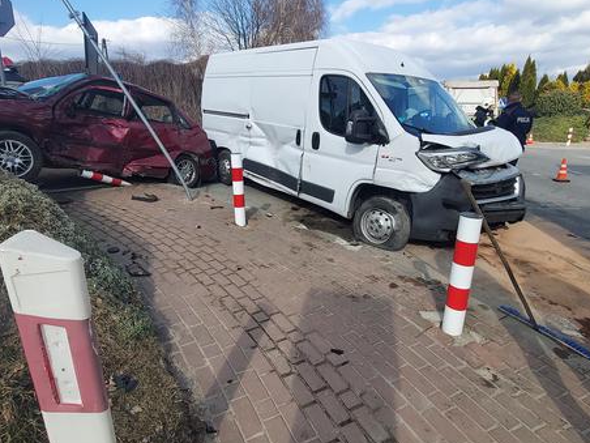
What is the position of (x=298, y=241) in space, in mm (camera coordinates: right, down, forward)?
(36, 232, 4985)

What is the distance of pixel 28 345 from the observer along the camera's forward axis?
106 cm

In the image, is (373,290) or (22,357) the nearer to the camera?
(22,357)

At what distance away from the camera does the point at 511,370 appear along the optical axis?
2776 mm

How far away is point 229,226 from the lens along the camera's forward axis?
534 cm

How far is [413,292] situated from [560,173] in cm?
929

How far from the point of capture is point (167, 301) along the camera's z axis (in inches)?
134

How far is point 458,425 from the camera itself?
230 centimetres

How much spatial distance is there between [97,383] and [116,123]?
6.24 meters

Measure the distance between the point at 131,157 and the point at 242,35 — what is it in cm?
1717

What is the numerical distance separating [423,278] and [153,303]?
8.68ft

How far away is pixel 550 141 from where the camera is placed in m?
26.1

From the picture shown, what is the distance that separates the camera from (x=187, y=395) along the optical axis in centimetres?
241

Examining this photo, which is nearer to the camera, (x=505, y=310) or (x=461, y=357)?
(x=461, y=357)

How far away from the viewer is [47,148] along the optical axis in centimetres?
578

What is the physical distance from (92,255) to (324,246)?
8.65ft

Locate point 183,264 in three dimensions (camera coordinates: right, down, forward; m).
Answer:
(-1.18, 0.44, 4.09)

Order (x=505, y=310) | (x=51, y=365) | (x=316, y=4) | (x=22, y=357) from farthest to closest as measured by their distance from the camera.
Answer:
(x=316, y=4), (x=505, y=310), (x=22, y=357), (x=51, y=365)

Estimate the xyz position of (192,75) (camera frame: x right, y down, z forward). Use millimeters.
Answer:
(-4664, -6673, 16913)

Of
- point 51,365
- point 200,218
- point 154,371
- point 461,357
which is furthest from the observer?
point 200,218

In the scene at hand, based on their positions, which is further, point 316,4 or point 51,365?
point 316,4

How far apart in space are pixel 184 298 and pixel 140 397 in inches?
50.7

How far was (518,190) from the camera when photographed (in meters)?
4.88
